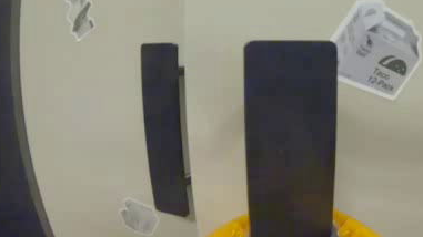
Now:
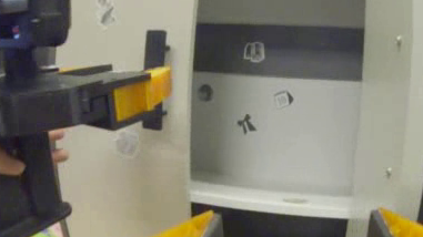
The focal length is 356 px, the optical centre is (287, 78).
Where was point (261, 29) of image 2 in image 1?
hidden
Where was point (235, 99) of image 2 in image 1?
hidden
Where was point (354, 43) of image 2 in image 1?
out of view
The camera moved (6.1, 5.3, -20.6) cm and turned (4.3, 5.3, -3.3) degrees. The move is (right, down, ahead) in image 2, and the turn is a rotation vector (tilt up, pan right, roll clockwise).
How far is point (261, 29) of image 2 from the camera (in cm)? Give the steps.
In image 1: hidden, so can't triangulate
Estimated depth ~ 76.9 cm
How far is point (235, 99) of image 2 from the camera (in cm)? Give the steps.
In image 1: hidden, so can't triangulate
Estimated depth ~ 78.1 cm
